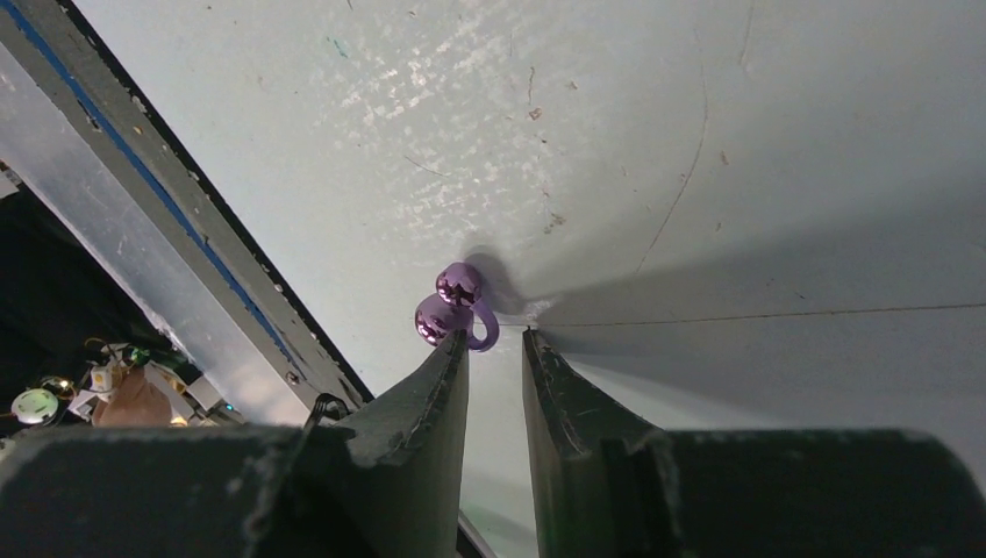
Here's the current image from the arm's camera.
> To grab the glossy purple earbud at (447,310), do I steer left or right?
I'm going with left.
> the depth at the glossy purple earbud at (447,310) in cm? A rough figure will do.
The glossy purple earbud at (447,310) sits about 15 cm away.
